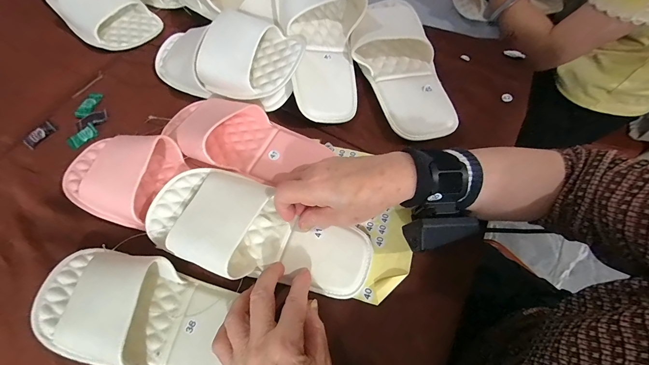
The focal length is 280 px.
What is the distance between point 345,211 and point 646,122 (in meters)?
0.95

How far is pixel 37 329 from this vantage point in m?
0.26

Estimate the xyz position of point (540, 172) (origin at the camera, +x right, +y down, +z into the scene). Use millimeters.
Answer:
(225, -11, 291)

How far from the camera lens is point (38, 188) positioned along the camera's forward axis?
0.36m

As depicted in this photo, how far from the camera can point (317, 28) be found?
1.297 feet

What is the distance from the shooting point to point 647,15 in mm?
406

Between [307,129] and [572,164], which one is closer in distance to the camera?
[572,164]

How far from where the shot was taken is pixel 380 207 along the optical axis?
25.2 centimetres

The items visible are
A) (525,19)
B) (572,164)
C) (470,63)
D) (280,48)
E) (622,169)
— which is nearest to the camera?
(622,169)

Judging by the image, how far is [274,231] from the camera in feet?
0.98

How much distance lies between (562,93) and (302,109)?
67.8 centimetres

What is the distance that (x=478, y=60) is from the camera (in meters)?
0.41

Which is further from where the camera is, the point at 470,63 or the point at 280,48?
the point at 470,63

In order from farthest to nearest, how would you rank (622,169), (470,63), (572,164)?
(470,63)
(572,164)
(622,169)

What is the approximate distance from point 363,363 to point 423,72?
0.37 m

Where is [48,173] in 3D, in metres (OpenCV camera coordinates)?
(-0.366, -0.012, 0.370)

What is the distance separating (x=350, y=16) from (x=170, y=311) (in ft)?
1.44

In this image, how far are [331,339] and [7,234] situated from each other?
400 mm

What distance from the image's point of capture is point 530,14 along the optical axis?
52.0 centimetres

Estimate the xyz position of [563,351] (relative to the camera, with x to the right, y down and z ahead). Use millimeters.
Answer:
(208, 147, 243)

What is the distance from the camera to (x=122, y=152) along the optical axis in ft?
1.02

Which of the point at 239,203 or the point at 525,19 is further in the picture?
the point at 525,19

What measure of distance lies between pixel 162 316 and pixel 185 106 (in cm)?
28.0
